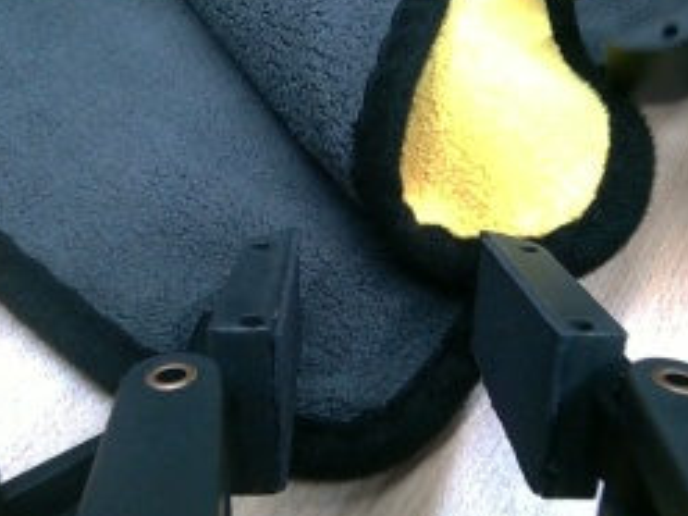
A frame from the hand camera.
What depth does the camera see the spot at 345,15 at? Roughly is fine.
5 inches
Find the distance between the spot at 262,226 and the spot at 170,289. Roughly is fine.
1 inch
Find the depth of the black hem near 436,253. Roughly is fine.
5 inches
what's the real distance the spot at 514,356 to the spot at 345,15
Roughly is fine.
3 inches
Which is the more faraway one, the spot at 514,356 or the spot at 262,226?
the spot at 262,226
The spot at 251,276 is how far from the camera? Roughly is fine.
3 inches
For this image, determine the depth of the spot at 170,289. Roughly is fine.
4 inches
